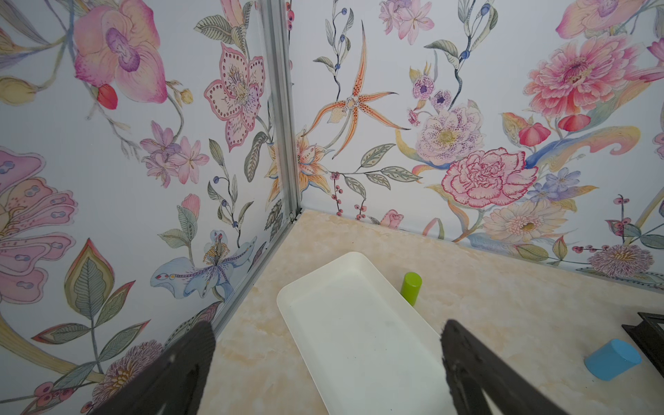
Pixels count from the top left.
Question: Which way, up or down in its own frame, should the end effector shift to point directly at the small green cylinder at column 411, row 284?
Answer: You'd move down.

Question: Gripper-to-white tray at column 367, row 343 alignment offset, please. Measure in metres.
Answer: Roughly 0.063 metres right and 0.273 metres down.

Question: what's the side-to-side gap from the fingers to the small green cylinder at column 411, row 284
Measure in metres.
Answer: My estimate is 0.142 metres right.

